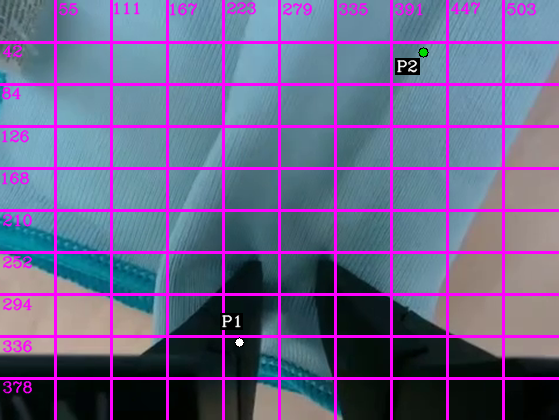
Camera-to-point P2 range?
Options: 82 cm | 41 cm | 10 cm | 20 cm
10 cm
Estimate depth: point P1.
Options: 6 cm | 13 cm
6 cm
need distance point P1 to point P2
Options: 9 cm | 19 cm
9 cm
